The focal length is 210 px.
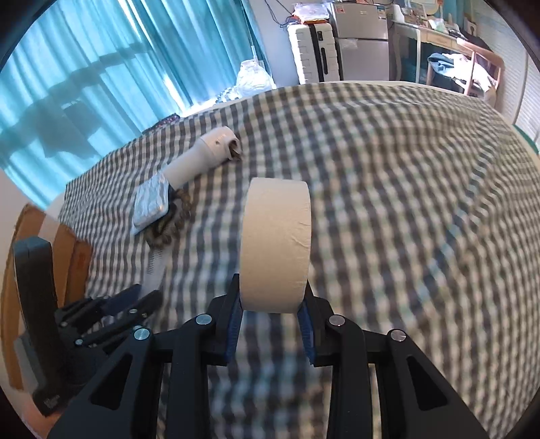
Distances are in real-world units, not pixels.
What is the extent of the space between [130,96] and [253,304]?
1.746 metres

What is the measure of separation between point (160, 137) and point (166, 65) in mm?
1824

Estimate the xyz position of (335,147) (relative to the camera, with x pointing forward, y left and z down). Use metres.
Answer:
(0.198, -0.068, -0.082)

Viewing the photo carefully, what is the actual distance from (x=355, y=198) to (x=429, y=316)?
0.126 meters

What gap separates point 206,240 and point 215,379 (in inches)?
5.24

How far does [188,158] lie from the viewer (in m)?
0.227

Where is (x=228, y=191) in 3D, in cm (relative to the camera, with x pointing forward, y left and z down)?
(22.8, 4.7, -3.9)

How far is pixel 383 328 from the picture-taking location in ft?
0.406

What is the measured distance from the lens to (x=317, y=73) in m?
1.151

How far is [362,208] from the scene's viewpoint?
0.575 feet

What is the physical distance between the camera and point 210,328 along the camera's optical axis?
7.1cm

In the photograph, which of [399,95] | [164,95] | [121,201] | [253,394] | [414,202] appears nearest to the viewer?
[253,394]

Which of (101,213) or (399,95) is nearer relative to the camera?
(399,95)

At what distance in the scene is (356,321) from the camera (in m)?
0.135

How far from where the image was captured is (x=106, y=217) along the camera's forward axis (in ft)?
0.899

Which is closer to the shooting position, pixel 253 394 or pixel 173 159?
pixel 253 394

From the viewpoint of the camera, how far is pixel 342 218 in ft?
0.577
